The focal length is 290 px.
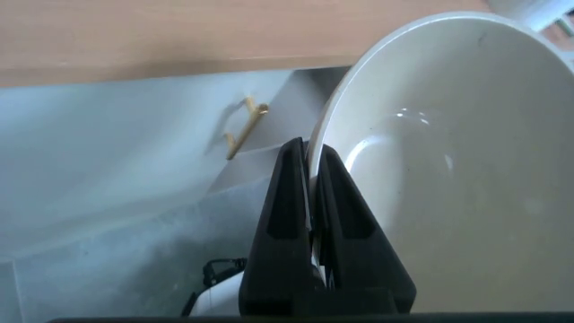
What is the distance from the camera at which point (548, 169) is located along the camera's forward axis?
0.145 m

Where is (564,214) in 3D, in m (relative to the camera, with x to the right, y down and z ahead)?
(0.136, 0.025, 0.141)

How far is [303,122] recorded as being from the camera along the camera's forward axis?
696 millimetres

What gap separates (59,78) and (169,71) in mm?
54

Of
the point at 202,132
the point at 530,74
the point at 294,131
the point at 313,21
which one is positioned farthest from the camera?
the point at 294,131

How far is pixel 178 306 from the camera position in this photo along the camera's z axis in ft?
2.682

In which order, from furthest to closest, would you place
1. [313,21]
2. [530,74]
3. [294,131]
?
[294,131], [313,21], [530,74]

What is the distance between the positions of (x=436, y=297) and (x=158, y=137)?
0.968 ft

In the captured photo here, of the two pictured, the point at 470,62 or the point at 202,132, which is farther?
the point at 202,132

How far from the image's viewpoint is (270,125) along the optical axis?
65.0 centimetres

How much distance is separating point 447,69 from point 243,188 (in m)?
0.908

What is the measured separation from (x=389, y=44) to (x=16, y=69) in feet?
0.550

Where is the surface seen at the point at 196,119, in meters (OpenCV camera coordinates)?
(-0.099, -0.049, 0.319)

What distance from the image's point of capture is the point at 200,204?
934 mm

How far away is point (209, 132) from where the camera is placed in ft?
1.204

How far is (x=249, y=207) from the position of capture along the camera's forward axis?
100.0 cm

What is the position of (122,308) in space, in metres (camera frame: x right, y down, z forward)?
(-0.432, 0.378, 0.756)

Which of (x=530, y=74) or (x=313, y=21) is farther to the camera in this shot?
(x=313, y=21)

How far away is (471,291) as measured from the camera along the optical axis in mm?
150

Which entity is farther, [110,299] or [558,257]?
[110,299]

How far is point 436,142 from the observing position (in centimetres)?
17.0

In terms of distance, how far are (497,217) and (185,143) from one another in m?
0.326
